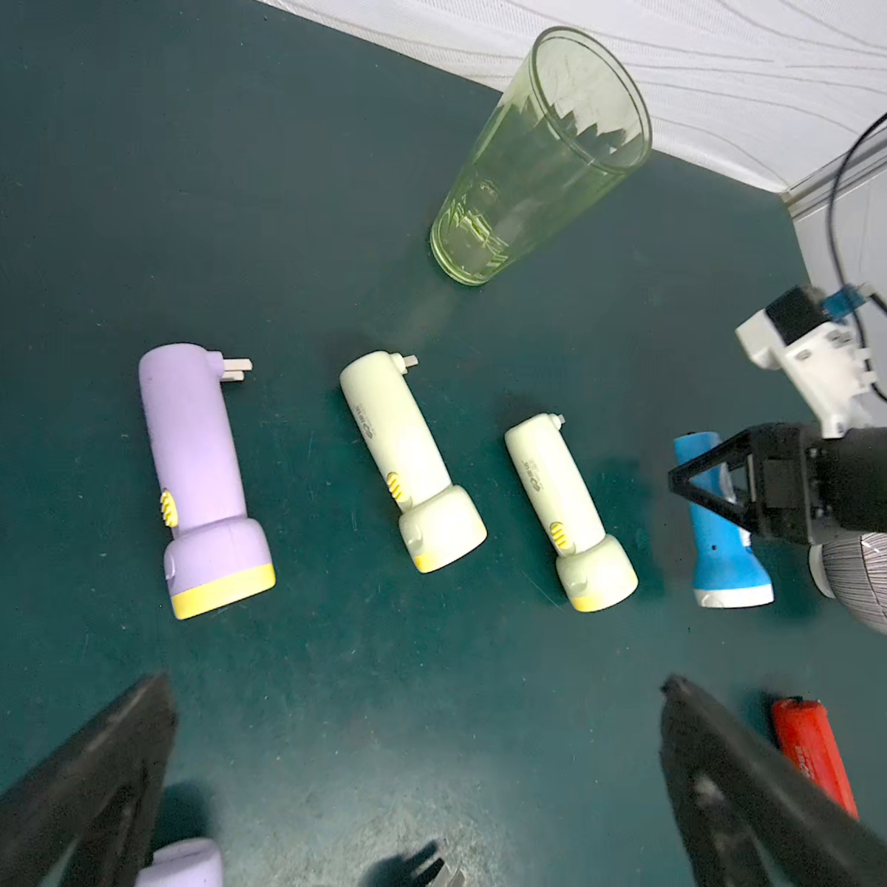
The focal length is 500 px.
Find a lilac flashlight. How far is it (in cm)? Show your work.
Pixel: (216, 556)
Opposite edges: (191, 344), (226, 604)
Size in pixels = sqrt((226 - 191)^2 + (604 - 344)^2) = 262 px
Physical size: about 11.8 cm
Distance from the camera = focal length * physical size / size in pixels = 500 * 11.8 / 262 = 22.5 cm
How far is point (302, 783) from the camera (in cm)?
24.8
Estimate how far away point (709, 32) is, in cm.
44.5
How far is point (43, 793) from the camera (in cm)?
6.5
